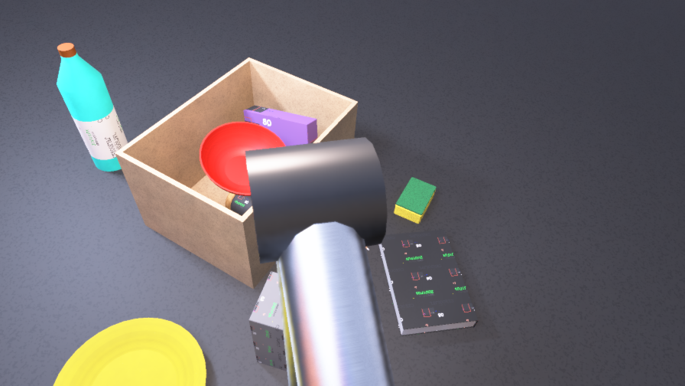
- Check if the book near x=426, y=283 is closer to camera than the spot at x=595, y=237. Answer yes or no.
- yes
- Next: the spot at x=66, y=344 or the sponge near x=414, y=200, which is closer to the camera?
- the spot at x=66, y=344
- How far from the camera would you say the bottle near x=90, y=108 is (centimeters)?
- approximately 97.9 cm
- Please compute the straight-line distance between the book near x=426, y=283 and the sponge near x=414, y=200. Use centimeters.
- approximately 21.7 cm
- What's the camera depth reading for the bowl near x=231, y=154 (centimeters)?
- approximately 96.5 cm
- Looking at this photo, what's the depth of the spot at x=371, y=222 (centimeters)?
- approximately 31.5 cm
